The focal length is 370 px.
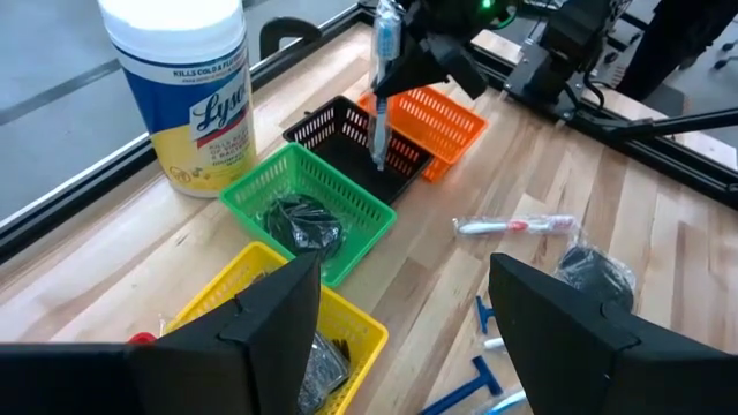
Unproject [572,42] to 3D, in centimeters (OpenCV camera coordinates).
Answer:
(29.9, -25.2, 55.2)

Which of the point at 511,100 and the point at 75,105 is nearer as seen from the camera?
the point at 511,100

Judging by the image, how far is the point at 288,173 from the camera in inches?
18.10

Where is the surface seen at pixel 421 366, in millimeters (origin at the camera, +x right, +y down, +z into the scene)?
(50, 155, 373)

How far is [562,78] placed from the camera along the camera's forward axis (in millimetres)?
620

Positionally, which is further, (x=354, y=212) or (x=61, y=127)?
(x=61, y=127)

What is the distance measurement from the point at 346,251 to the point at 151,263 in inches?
8.03

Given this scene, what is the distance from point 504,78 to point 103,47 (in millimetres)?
2140

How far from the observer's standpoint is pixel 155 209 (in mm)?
420

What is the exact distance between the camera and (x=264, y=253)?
35.5cm

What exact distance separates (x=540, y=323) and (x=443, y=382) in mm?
324

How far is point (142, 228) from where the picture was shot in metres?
0.40

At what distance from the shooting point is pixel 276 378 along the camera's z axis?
71mm

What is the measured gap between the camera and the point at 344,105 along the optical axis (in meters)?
0.51

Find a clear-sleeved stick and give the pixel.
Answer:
(386, 37)

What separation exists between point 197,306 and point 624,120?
77.7 cm

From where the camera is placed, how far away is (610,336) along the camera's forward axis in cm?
6.2
